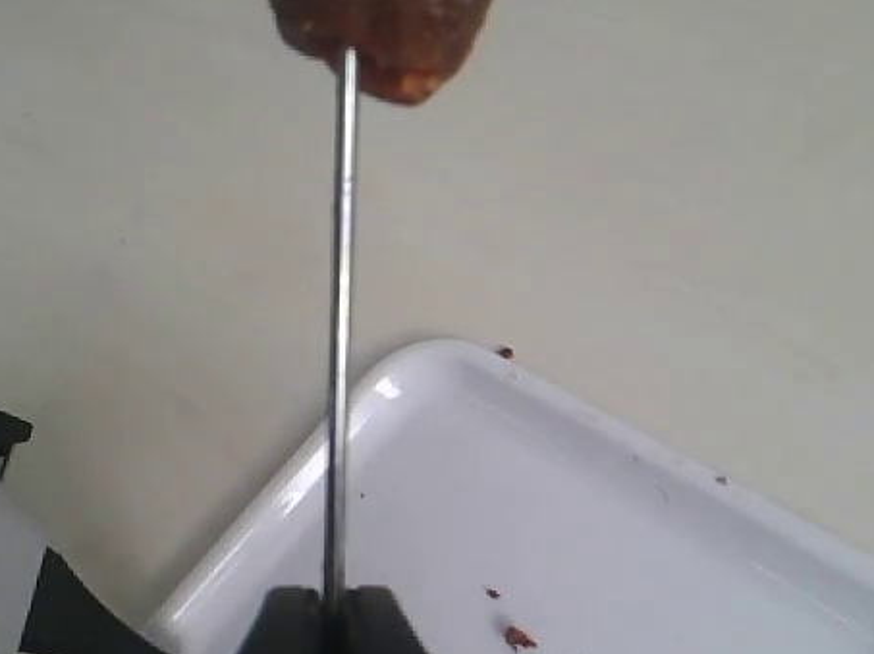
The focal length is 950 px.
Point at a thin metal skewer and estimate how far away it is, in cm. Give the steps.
Position in the image: (350, 68)
Opposite edges: (332, 612), (348, 49)
Span in pixels = sqrt((348 - 332)**2 + (612 - 49)**2) = 563 px
Actual span ~ 6.1 cm
Distance = focal length * actual span / span in pixels = 950 * 6.1 / 563 = 10.3 cm
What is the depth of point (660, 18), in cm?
35.3
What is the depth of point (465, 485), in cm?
28.5
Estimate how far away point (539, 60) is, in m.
0.370
